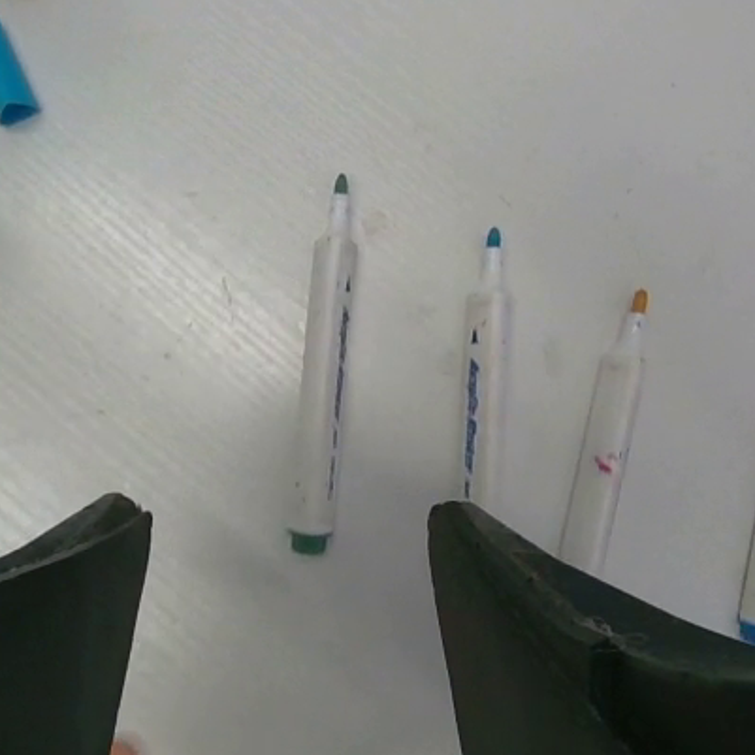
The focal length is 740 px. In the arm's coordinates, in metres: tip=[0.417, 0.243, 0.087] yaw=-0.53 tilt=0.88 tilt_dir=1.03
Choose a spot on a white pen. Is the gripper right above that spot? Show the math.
White pen: pixel (334, 258)
Going straight down, the gripper lands at: (285, 487)
Offset right in the image ≈ 0.014 m
Offset up in the image ≈ 0.069 m
Image right, in the arm's axes = (cos(yaw), sin(yaw)) = (cos(-0.53), sin(-0.53)) = (0.863, -0.506)
Image up, in the arm's axes = (-sin(yaw), cos(yaw)) = (0.506, 0.863)
Move = offset right × image right + offset up × image up = 0.014 × (0.863, -0.506) + 0.069 × (0.506, 0.863) = (0.047, 0.052) m
Target = tip + move = (0.417, 0.243) + (0.047, 0.052) = (0.464, 0.295) m
Distance to move = √(0.047² + 0.052²) = 0.070 m
Lined up (within 0.02 m)? 0.070 ≥ 0.02, so no
